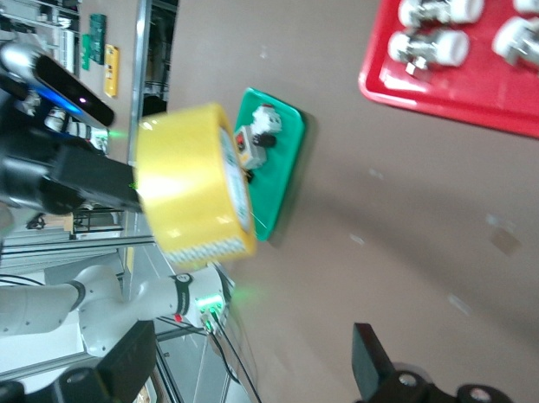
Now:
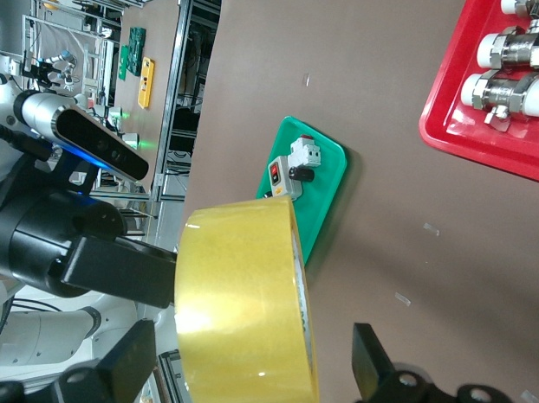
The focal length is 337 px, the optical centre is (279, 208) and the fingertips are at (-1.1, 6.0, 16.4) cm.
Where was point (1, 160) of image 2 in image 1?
out of view
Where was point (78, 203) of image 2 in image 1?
[56, 136]
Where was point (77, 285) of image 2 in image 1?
[66, 183]
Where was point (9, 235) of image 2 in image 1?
[5, 162]
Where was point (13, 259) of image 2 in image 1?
[9, 182]
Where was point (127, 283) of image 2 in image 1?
[102, 179]
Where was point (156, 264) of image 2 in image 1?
[121, 165]
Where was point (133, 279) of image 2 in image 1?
[106, 177]
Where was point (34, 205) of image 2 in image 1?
[18, 139]
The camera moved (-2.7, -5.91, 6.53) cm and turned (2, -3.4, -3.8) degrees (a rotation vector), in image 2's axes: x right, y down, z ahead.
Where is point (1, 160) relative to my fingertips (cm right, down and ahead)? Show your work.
In image 1: out of view, so can't triangulate
Estimated depth ≈ 20.9 cm
Right of the camera ≈ -17.5 cm
Down from the camera ≈ -3.0 cm
Offset = (right, down, depth) - fingertips = (-17.5, -3.0, 20.9) - (-1.1, 6.0, 16.4) = (-16.4, -9.0, 4.5) cm
Would the fingertips close on that exact spot? no
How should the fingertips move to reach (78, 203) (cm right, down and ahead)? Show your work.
In image 1: (56, 136)
Lens distortion: small
With the camera's turn undone = (56, 136) rotated by (-2, 3.4, 3.8) degrees = (90, 137)
Parallax in y = 137 - 203 = -66 px
Pixels from centre = 137 - 208 = -71 px
Depth = (focal length × move down - pixels from centre × move ahead) / parallax = (337 × (-5.91) - (-71) × 6.53) / (-66) = (-1991.67 - (-463.63)) / (-66) = -1528.04 / (-66) = 23.2 cm
Right of the camera ≈ -14.0 cm
Down from the camera ≈ -0.3 cm
Offset = (right, down, depth) - fingertips = (-14.0, -0.3, 23.2) - (-1.1, 6.0, 16.4) = (-12.9, -6.3, 6.8) cm
Would the fingertips close on that exact spot? no
